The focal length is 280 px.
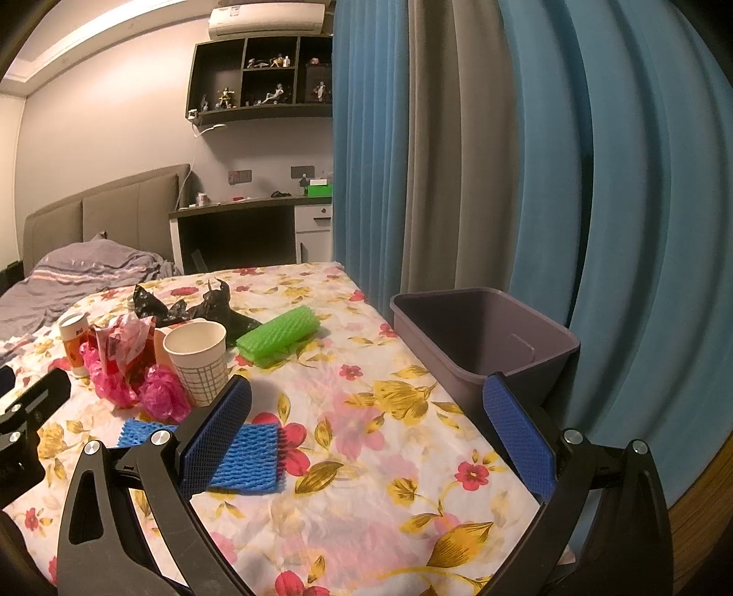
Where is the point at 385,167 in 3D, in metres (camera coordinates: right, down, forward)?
(0.054, -0.368, 0.721)

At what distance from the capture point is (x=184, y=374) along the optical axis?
22.7 cm

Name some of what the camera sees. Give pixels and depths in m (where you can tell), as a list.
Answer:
- blue net (247, 457)
- grey bin (481, 338): 0.524 m

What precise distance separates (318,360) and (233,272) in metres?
0.483

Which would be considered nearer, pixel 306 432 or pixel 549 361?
pixel 306 432

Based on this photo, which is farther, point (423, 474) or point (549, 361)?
point (549, 361)

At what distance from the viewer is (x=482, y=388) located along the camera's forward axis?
25.2 cm

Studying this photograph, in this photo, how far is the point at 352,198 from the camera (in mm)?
1126

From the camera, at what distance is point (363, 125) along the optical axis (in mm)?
899

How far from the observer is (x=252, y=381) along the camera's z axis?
30.2 centimetres

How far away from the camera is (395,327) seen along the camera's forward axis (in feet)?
1.384

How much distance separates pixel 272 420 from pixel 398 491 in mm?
138

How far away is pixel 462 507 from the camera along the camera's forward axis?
16.4 cm

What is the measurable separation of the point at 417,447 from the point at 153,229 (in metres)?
1.877

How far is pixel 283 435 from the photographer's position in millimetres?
233

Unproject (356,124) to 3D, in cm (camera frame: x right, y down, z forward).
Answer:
(-3.9, -70.2, 97.6)

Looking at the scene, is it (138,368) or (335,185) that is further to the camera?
(335,185)

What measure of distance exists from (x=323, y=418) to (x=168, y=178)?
1.908m
